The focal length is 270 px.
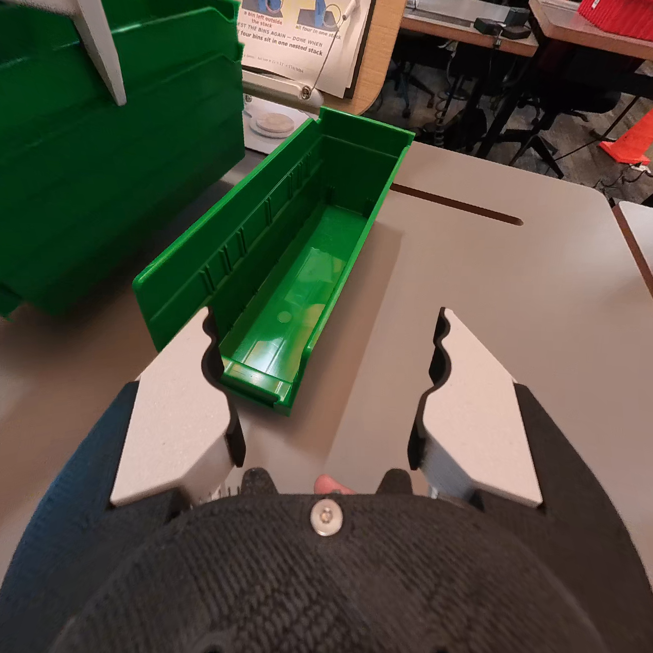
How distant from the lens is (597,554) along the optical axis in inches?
1.91

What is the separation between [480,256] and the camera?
1.140 feet

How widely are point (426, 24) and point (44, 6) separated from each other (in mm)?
1505

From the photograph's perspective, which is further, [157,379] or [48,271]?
[48,271]

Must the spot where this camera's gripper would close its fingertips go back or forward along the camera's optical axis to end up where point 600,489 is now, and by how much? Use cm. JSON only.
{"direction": "back", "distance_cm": 9.5}

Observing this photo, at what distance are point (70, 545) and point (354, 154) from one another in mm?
362

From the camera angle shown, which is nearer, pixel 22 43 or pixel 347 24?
pixel 22 43

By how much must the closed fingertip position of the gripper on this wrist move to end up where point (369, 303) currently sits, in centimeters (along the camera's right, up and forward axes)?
(4.5, 1.0, 13.5)

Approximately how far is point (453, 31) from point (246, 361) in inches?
61.20

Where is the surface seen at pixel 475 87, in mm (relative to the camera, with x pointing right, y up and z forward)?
(753, 1205, 1379)

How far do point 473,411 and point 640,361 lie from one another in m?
0.36

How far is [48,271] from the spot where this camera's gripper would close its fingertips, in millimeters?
194

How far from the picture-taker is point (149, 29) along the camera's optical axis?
181 mm

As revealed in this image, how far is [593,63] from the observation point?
1.09 m

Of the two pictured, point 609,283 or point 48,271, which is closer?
point 48,271

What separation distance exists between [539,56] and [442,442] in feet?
5.94

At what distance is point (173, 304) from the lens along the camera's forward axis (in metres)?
0.17

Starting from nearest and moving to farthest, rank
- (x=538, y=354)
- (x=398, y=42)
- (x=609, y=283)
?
(x=538, y=354) < (x=609, y=283) < (x=398, y=42)

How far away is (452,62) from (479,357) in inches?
64.28

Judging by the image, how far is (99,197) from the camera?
19.6 cm

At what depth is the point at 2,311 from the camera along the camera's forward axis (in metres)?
0.18

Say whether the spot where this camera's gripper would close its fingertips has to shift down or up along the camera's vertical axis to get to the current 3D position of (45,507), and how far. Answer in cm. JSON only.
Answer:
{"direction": "down", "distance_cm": 5.0}

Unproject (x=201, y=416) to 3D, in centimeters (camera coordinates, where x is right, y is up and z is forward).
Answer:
(-3.3, -2.4, 7.2)

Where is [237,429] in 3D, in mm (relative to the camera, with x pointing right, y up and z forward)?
(-24, -27, 73)

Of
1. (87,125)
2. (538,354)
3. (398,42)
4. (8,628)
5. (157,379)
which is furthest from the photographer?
(398,42)

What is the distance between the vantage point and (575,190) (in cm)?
46.6

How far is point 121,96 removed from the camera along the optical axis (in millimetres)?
175
